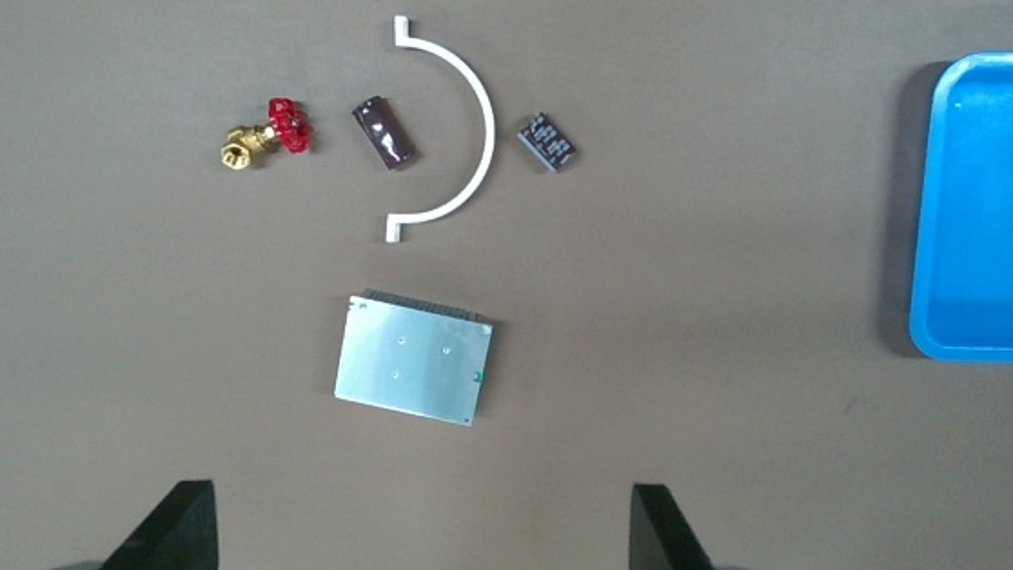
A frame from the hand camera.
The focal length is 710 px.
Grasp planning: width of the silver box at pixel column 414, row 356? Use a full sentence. The estimated width of the silver box at pixel column 414, row 356 is 13.0 centimeters.
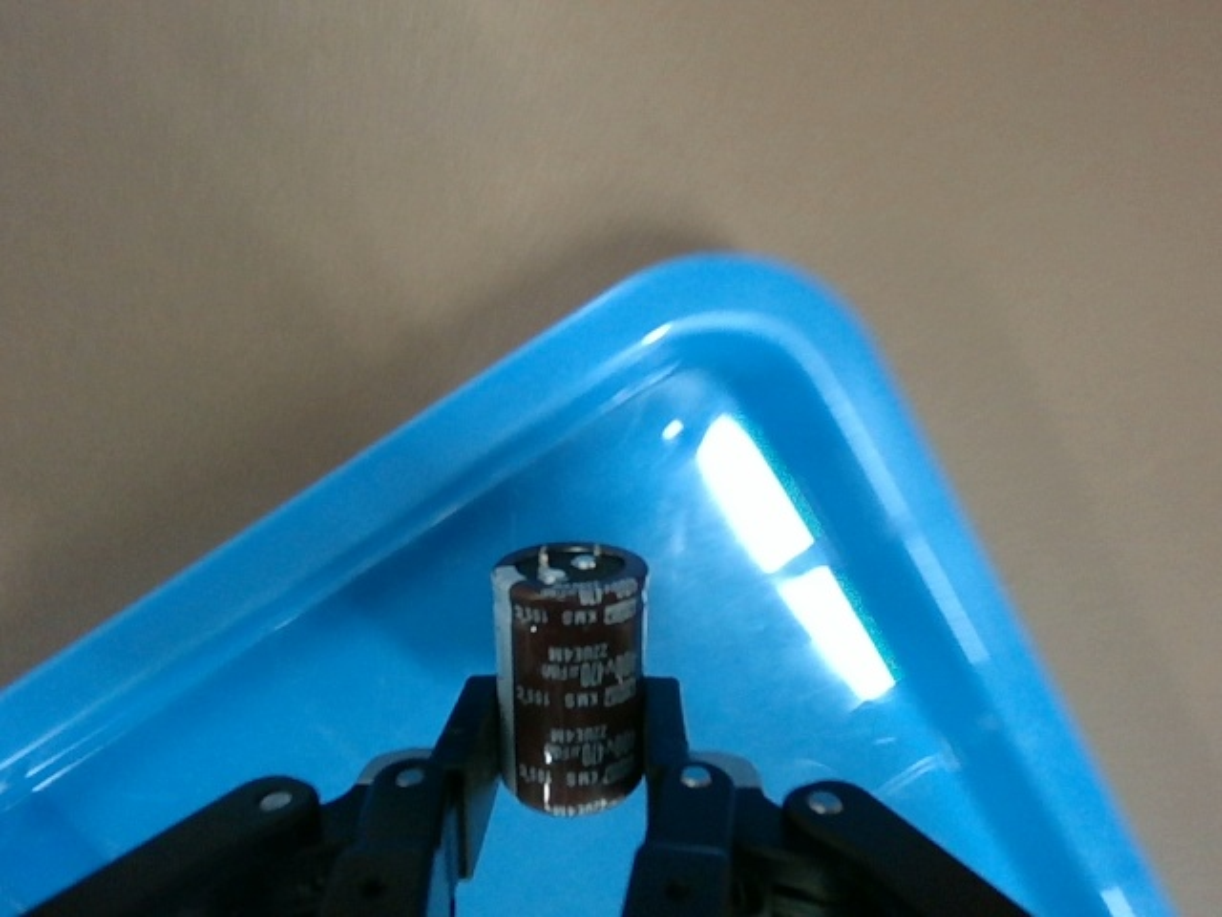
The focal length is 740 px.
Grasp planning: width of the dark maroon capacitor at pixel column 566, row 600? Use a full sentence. The estimated width of the dark maroon capacitor at pixel column 566, row 600 is 2.7 centimeters.
